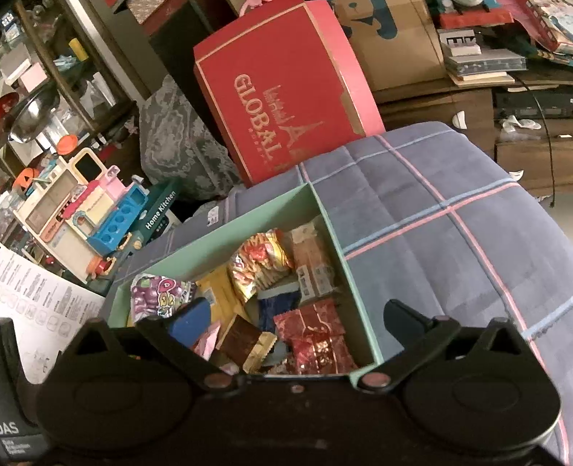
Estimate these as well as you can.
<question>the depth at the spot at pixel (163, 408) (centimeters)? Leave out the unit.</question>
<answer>4.3</answer>
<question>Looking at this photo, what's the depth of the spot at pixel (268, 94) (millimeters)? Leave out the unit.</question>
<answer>504</answer>
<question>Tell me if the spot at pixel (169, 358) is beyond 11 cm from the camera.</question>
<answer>Nope</answer>
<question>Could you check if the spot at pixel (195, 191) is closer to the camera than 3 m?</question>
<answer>Yep</answer>
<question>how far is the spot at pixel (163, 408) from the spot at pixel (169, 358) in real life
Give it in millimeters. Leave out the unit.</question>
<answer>20</answer>
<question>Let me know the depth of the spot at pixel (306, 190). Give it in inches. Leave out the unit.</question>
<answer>13.2</answer>
